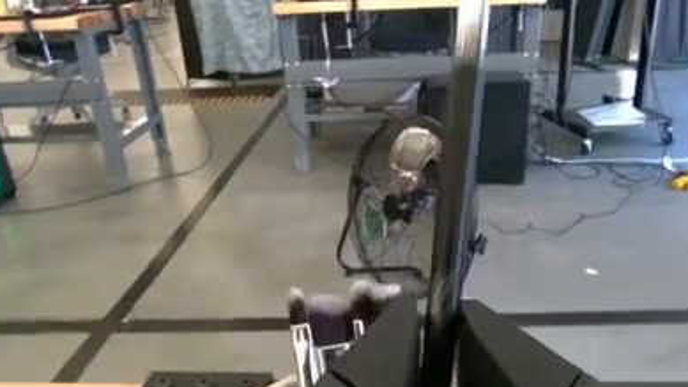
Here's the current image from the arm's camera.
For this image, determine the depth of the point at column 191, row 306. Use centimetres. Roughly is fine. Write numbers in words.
one hundred eighty-seven centimetres
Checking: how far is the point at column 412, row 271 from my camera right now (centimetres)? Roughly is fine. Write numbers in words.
one hundred seventy-five centimetres
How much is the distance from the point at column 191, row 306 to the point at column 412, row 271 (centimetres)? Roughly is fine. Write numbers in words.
seventy-three centimetres
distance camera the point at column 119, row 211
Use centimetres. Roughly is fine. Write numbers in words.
two hundred sixty-three centimetres
